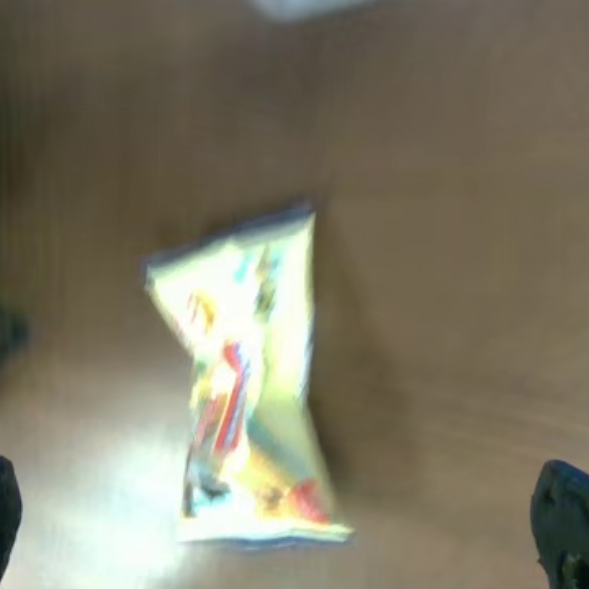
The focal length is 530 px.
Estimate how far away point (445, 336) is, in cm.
32.4
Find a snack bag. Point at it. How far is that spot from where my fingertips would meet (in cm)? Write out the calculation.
Where the fingertips would meet: pixel (272, 488), depth: about 9.5 cm
Snack bag: pixel (229, 287), depth: about 37.0 cm
Ahead = object depth - fingertip depth = 37.0 - 9.5 = 27.5 cm
Right of the fingertips: about -3.0 cm
Down from the fingertips: about -3.9 cm
Total distance = sqrt(ahead^2 + right^2 + down^2) = sqrt(27.5^2 + (-3.0)^2 + (-3.9)^2) = 27.9 cm
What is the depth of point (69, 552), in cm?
53.8
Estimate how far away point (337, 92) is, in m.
0.350
